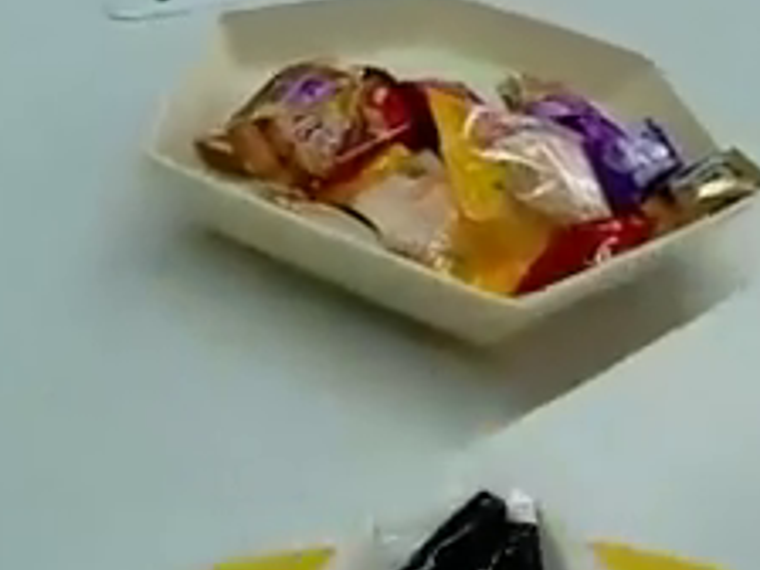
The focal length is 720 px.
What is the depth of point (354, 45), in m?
0.313
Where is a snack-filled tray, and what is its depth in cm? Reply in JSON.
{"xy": [480, 167], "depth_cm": 20.2}
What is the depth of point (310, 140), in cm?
21.4
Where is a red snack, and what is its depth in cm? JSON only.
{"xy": [585, 245], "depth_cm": 19.8}
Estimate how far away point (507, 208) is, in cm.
19.9
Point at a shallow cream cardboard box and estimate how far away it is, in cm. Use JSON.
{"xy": [419, 32], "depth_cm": 32.9}
